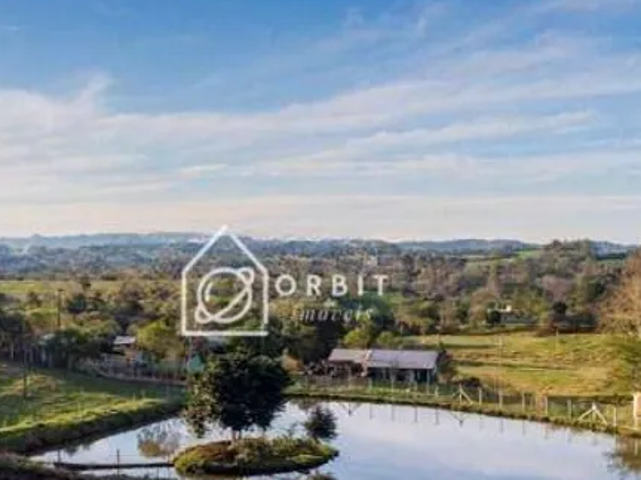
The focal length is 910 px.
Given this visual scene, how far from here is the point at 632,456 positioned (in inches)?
1541

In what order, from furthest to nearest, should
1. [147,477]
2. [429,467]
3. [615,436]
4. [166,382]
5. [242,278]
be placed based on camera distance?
[242,278]
[166,382]
[615,436]
[429,467]
[147,477]

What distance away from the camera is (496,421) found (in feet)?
159

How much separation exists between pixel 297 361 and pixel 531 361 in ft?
56.9

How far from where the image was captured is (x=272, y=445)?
3726 centimetres

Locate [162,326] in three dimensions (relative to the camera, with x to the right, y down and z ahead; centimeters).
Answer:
(-1040, 568, 5887)

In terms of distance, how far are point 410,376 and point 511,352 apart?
47.8 ft

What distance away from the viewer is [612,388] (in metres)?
52.7

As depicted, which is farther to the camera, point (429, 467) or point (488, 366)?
point (488, 366)

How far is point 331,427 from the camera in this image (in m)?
39.7

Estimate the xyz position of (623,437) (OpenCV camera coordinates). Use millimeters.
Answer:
(13984, 9175, 43267)

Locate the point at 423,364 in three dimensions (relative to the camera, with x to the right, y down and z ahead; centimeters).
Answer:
(666, 818, 5996)

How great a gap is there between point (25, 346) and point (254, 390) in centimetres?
2471

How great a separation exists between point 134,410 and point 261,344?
14354mm

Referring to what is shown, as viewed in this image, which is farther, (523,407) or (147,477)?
(523,407)

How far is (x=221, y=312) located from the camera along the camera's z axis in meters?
71.8

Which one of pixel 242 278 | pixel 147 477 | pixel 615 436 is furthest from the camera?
pixel 242 278

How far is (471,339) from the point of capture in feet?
260

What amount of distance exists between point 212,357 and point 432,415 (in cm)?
1623

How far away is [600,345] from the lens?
6919cm

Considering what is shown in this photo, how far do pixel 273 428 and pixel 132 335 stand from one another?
96.6 ft

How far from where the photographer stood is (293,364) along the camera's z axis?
2400 inches
